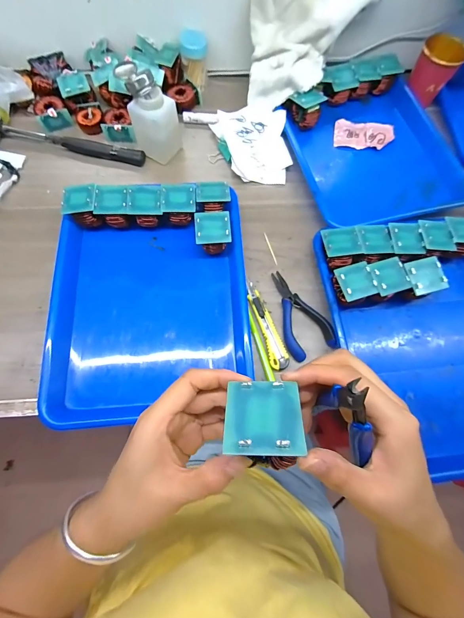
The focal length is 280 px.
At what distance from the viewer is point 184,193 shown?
398 millimetres

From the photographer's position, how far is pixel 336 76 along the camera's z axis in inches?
19.45

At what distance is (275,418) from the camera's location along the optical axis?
165 mm

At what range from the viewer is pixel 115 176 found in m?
0.464

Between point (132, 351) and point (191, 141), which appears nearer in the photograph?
point (132, 351)

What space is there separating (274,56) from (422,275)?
0.418 metres

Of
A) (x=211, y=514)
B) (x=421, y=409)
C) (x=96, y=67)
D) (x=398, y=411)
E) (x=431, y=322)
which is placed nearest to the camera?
(x=398, y=411)

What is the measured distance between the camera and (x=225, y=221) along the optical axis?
15.10 inches

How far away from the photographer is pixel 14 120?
51.1cm

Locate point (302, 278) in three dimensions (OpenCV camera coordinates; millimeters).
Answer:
(103, -44, 415)

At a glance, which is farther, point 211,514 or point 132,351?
point 132,351

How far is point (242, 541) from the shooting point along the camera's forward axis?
0.277 meters

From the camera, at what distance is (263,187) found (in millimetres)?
469

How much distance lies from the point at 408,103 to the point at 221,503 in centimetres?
71.4

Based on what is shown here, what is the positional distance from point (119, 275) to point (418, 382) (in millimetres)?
428

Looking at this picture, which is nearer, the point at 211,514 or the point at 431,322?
the point at 211,514

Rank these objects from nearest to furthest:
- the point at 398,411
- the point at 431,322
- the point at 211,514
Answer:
the point at 398,411
the point at 211,514
the point at 431,322

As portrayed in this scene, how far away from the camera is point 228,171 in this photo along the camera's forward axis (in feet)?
1.569

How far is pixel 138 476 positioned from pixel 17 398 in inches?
11.04

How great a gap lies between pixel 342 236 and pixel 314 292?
8.4cm

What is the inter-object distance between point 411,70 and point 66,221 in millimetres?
648

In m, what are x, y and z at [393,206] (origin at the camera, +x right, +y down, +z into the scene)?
(0.255, -0.161, 0.447)

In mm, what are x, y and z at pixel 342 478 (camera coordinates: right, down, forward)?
(57, 88, 147)
